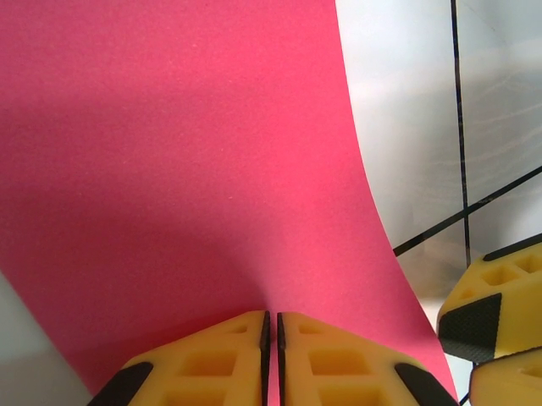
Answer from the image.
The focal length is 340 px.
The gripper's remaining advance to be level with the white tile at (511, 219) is 9.6 cm.
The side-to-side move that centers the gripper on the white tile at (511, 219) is 13.5 cm to the right.
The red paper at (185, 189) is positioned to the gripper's left.
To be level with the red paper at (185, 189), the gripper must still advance 0.6 cm.
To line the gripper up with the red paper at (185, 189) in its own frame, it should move 2.2 cm to the left and 3.9 cm up.
